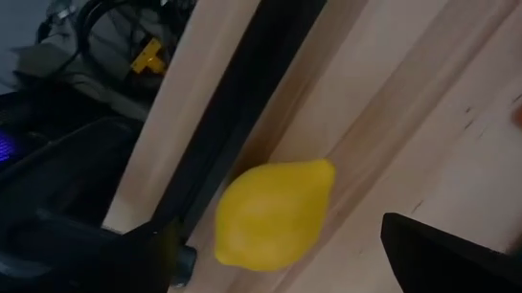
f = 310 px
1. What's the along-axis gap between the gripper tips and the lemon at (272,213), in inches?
Counting only the direction the gripper points, the lemon at (272,213) is ahead of the jaw tips by 0.4 in.
